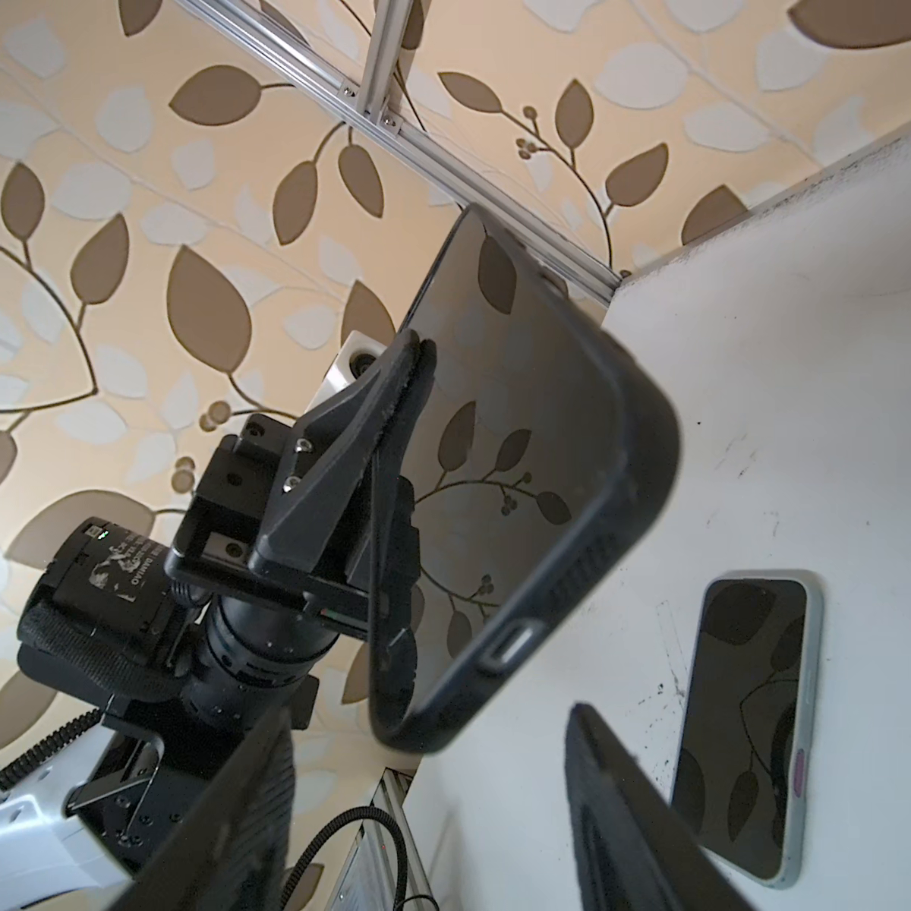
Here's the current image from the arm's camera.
* **width across the bare phone at column 747, row 726:** 7 centimeters.
